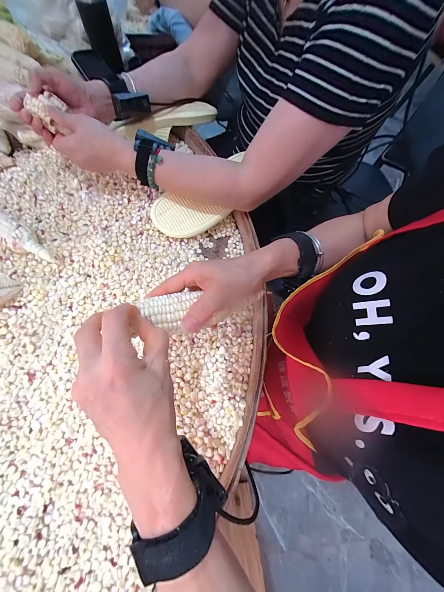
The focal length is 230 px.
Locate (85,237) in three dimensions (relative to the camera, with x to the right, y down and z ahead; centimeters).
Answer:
(-25.7, -10.9, 42.3)

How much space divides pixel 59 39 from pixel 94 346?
0.802 metres

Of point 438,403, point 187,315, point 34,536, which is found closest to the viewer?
point 438,403

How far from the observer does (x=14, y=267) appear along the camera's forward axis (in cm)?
40.2

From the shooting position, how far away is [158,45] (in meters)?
0.709

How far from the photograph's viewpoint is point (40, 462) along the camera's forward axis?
1.028ft

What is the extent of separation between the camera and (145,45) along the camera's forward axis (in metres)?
0.721

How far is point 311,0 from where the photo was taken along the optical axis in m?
0.345

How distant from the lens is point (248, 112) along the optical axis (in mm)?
489

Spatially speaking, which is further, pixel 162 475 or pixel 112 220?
pixel 112 220

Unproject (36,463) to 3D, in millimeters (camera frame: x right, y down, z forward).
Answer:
(-265, 239, 313)

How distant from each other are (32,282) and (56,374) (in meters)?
0.173

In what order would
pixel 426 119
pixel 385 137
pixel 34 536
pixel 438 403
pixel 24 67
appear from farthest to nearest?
1. pixel 385 137
2. pixel 426 119
3. pixel 24 67
4. pixel 34 536
5. pixel 438 403

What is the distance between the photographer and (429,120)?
701 millimetres

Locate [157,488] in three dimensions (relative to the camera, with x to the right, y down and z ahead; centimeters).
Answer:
(-4.4, 12.8, 15.1)

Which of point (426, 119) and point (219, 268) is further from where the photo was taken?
point (426, 119)

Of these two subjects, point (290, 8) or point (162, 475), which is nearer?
point (162, 475)

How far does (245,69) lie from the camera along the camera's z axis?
0.456 metres

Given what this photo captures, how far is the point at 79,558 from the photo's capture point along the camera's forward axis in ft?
0.928

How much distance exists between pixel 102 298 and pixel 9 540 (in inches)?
13.23

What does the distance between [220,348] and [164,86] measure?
58.3 cm

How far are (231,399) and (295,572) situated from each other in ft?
3.032

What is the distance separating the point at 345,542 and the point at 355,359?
3.504 feet
